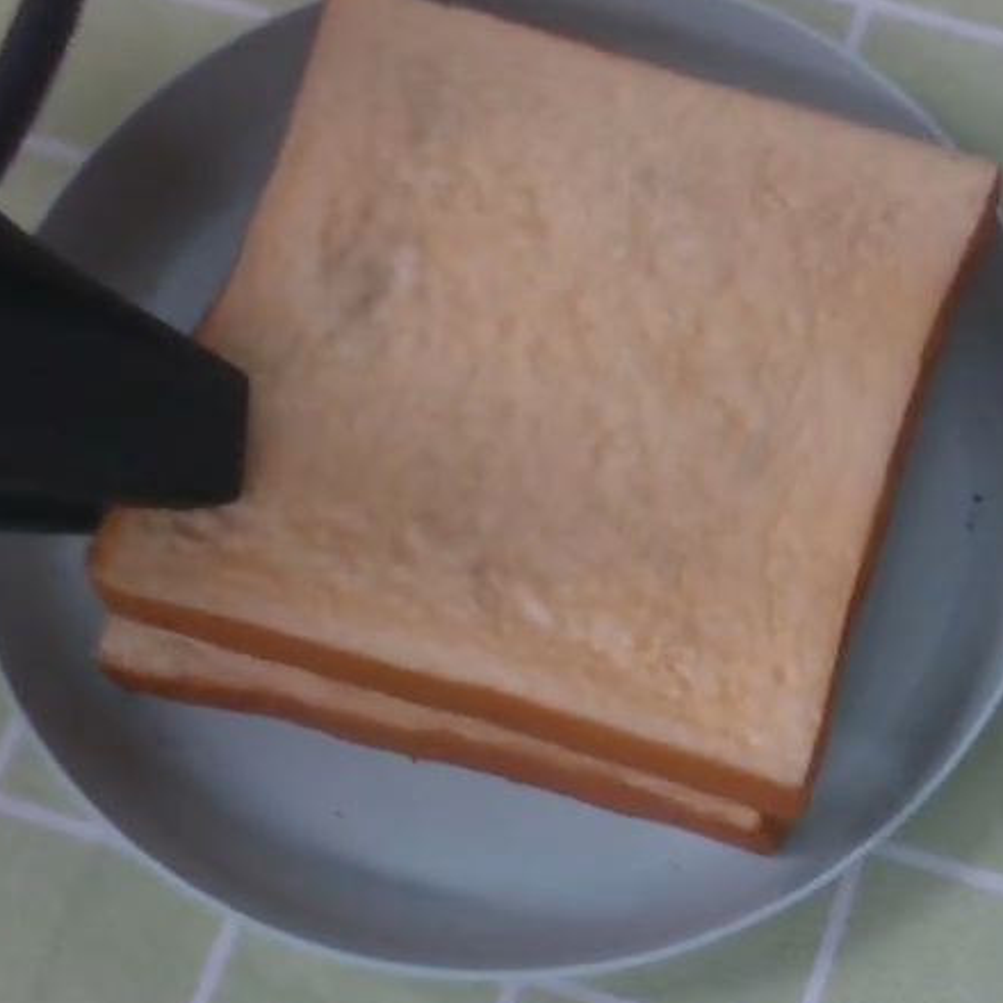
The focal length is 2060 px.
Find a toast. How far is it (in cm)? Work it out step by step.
Pixel: (584, 311)
Endpoints: (227, 286), (889, 491)
Size in the image = sqrt((889 - 227)**2 + (491 - 286)**2) = 693 px
Real size ~ 11.1 cm
Distance from the camera = focal length * real size / size in the image = 2060 * 11.1 / 693 = 33.0 cm
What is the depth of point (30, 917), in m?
0.35
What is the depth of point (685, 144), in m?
0.34
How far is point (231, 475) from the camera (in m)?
0.32
